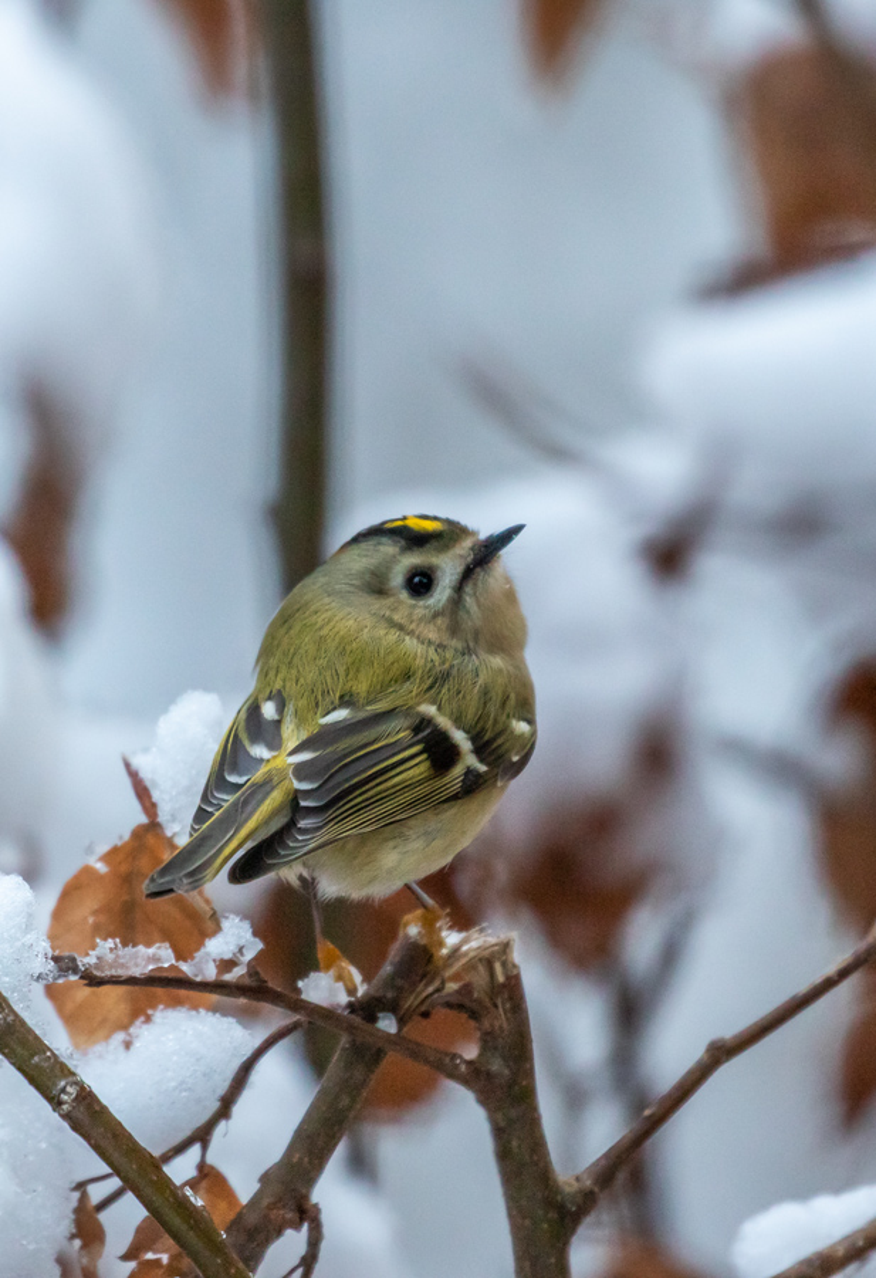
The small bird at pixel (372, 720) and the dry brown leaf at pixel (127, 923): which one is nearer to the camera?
dry brown leaf
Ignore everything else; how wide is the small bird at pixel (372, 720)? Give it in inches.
2.0
